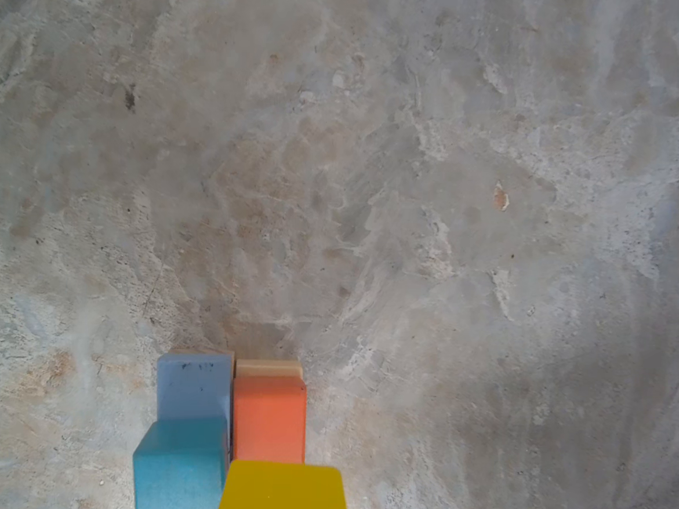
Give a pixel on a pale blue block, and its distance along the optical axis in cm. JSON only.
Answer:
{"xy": [193, 386], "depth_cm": 14.3}

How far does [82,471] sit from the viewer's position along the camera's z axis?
0.505 feet

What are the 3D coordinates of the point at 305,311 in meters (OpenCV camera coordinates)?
(-0.017, 0.026, 0.184)

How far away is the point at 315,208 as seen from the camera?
0.614ft

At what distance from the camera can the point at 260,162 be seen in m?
0.18

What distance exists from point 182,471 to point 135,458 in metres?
0.02

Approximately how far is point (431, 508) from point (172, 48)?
9.46 inches

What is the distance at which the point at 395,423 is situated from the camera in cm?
19.3

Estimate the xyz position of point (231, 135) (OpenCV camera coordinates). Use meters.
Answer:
(-0.050, -0.050, 0.179)

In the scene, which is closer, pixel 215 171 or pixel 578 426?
pixel 215 171

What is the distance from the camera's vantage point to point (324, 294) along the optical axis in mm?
186

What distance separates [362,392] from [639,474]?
0.16 meters

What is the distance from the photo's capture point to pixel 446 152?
0.20m

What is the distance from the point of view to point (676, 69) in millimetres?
235

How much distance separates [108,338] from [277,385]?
0.08m

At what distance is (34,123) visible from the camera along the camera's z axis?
15.7cm

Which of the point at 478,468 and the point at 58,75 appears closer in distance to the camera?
the point at 58,75

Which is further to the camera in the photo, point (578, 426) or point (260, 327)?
point (578, 426)
